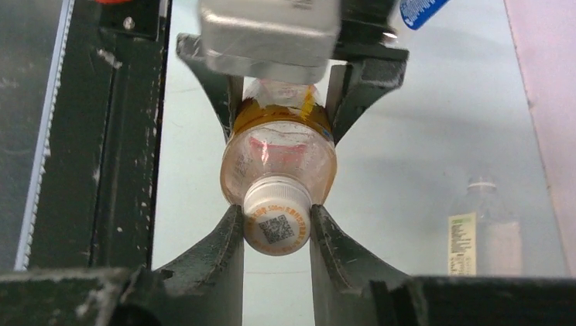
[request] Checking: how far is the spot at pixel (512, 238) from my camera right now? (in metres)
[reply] 0.494
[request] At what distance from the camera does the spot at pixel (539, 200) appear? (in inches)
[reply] 24.8
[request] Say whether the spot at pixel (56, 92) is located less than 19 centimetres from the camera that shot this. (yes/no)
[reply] no
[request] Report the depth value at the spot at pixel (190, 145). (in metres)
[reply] 0.437
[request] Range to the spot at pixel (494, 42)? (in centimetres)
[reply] 71.0
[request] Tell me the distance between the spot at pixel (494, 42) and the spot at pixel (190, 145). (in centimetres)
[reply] 66.5
